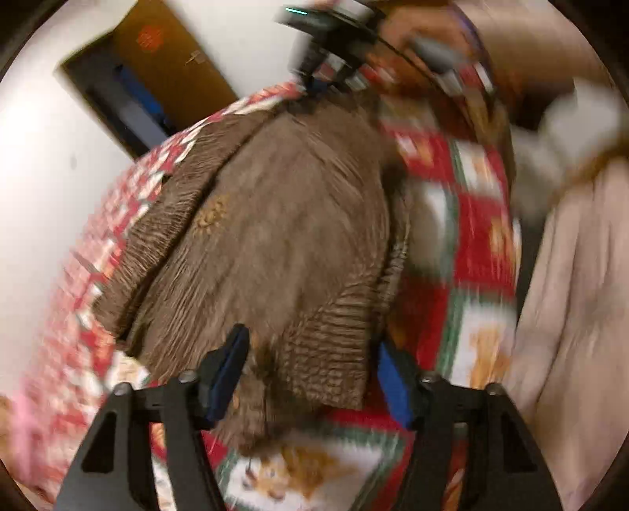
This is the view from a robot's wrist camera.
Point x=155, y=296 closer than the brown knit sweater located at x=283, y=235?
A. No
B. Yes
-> A. No
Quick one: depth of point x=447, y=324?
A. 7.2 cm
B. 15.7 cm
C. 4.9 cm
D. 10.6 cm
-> D. 10.6 cm
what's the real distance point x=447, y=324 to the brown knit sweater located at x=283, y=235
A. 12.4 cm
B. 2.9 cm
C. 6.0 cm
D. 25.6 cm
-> A. 12.4 cm
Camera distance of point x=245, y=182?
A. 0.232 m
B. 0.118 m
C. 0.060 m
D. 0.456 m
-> A. 0.232 m
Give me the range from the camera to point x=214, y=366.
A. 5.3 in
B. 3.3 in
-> B. 3.3 in
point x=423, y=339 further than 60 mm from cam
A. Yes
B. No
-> A. Yes
